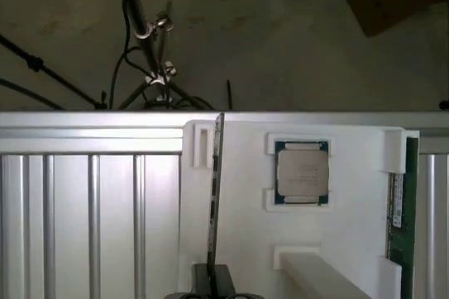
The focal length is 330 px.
Operator: Suppose the robot wants the square silver processor chip near (x=301, y=168) dead centre in its view. Should it rotate the camera left or right? Answer in JSON.
Robot: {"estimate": "right"}
Operator: Suppose a robot must pull the square silver processor chip near (x=301, y=168), not push it, so it ends up further off-centre in the image. Which side of the square silver processor chip near (x=301, y=168) should the gripper hold, right or left? Answer in JSON.
Robot: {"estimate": "right"}
